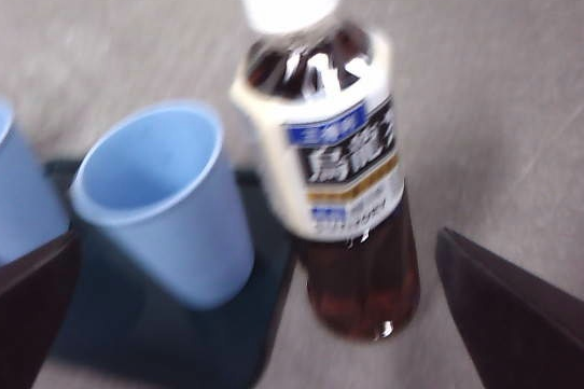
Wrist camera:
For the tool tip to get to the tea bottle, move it 2.7 cm to the right, 0.1 cm up and 5.5 cm forward.
